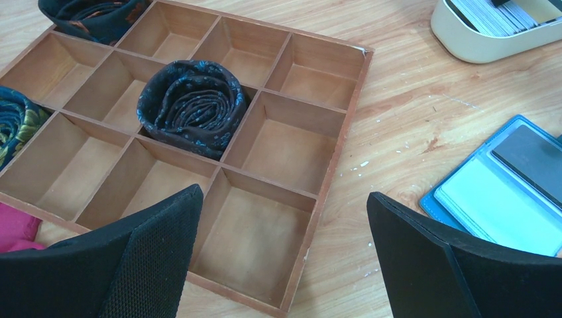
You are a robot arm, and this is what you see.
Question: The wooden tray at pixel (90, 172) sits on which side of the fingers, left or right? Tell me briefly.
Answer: Left, no doubt.

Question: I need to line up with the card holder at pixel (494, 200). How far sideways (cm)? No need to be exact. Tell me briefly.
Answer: It comes to 19cm to the right.

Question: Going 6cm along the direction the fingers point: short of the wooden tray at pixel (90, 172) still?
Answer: yes

